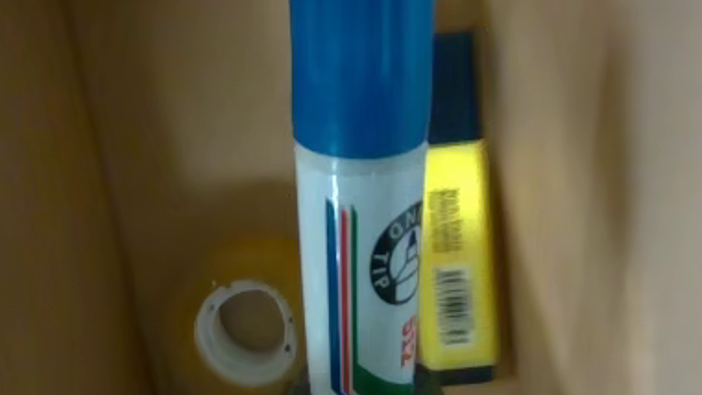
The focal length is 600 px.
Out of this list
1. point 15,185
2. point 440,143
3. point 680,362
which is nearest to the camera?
point 680,362

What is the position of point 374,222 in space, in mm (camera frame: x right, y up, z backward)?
(3, -3, -68)

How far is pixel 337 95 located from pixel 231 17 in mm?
139

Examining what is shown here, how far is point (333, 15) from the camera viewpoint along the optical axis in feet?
0.197

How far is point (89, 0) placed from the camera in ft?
0.618

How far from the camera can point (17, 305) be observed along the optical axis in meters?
0.150

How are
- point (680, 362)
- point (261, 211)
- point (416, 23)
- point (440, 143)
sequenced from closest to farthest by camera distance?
point (416, 23) → point (680, 362) → point (440, 143) → point (261, 211)

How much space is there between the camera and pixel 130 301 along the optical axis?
0.209m

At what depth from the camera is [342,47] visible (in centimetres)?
6.1

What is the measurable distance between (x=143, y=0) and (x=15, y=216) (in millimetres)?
78

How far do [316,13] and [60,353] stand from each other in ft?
0.471

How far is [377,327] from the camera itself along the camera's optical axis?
0.074 m

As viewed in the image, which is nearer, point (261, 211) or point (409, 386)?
point (409, 386)

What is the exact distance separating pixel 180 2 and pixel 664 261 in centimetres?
15.5

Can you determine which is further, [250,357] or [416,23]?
[250,357]

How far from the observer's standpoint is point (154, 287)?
0.687 feet

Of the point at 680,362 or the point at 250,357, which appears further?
the point at 250,357

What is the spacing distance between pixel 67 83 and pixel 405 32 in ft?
0.514

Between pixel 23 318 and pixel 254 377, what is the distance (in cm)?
7.9

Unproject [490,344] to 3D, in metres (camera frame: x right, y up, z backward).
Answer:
(0.046, -0.048, -0.197)

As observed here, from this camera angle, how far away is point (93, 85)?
19.4 centimetres

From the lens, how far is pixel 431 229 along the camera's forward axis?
188 millimetres

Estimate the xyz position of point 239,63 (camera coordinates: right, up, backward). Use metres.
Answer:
(-0.036, 0.043, -0.192)
